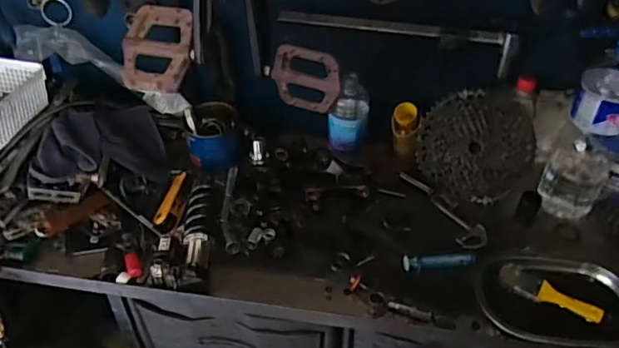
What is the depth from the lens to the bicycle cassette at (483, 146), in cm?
92.8
